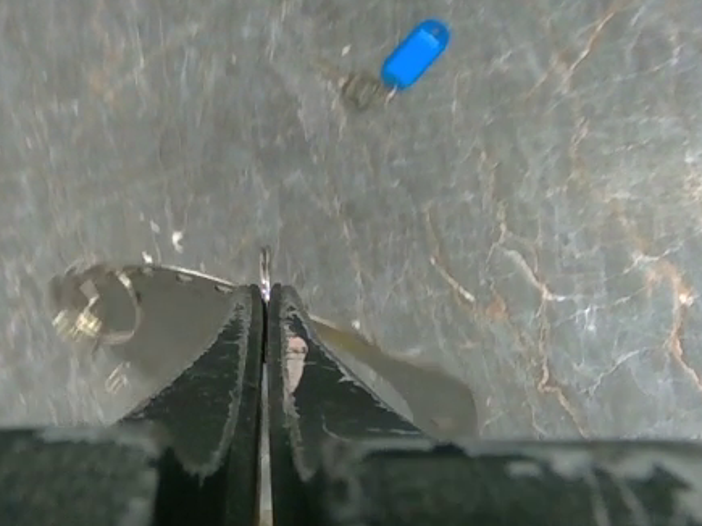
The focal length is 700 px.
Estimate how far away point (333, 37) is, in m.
0.44
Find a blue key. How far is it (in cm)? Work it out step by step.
Position in the image: (418, 50)
Opposite edges: (387, 85), (442, 25)
Apparent size = sqrt((442 - 387)^2 + (85 - 25)^2) = 81 px
True size: about 4.9 cm
Depth = focal length * true size / apparent size = 700 * 4.9 / 81 = 42.3 cm
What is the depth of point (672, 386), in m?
0.34
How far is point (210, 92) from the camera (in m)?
0.46
